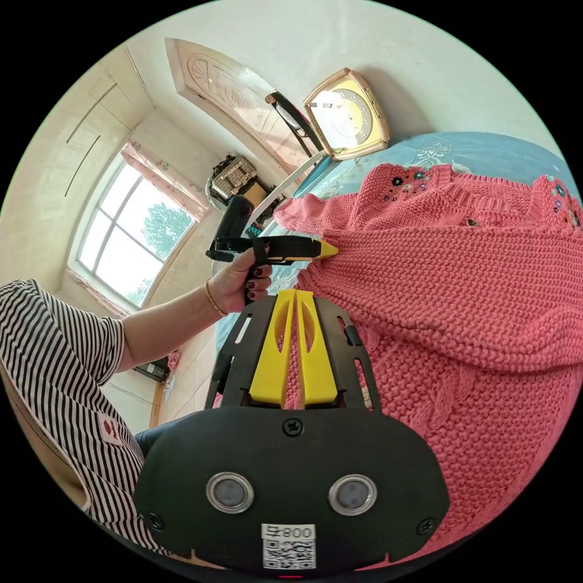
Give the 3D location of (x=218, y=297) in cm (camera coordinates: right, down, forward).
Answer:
(-10.8, 0.1, 23.2)

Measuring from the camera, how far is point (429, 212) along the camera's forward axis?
0.182 metres

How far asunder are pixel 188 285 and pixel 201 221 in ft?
3.751

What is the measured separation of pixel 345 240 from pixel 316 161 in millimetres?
741

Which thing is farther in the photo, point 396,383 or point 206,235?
point 206,235

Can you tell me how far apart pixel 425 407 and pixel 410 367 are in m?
0.038

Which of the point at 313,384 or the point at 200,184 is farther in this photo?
the point at 200,184

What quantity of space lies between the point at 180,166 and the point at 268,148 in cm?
165.1

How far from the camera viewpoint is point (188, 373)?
76.45 inches

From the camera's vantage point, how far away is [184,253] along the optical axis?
247.4 cm

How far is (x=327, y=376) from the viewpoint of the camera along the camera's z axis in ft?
0.217

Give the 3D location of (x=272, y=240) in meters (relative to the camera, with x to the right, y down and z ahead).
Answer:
(-0.026, -0.071, 0.207)

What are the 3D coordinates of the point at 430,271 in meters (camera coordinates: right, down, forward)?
(0.128, -0.024, 0.127)

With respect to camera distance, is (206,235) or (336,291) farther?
(206,235)

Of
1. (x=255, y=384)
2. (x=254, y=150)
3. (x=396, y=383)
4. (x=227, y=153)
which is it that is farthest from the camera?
(x=227, y=153)

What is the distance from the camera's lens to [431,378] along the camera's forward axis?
0.331ft

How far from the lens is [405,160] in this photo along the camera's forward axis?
308 mm

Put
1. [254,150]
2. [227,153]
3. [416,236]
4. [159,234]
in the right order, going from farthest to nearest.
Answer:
[159,234] → [227,153] → [254,150] → [416,236]

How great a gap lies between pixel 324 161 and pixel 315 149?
28.6 cm

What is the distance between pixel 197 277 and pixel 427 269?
10.533 feet

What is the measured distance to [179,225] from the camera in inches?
92.17

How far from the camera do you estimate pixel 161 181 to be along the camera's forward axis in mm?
1753

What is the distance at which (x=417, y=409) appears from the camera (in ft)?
0.314
